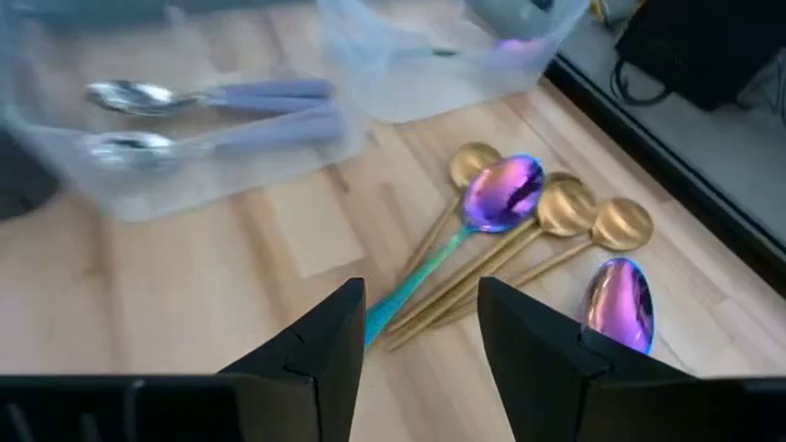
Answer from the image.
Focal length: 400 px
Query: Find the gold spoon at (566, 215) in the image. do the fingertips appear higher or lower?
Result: Lower.
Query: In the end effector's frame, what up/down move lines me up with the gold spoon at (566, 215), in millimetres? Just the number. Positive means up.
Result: -34
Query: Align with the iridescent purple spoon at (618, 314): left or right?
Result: right
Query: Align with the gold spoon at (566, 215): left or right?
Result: right
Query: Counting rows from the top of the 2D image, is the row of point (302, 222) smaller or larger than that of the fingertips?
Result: Smaller.
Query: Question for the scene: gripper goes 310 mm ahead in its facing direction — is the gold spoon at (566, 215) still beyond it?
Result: No.
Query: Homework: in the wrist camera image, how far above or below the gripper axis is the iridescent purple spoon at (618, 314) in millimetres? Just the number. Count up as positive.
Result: -71
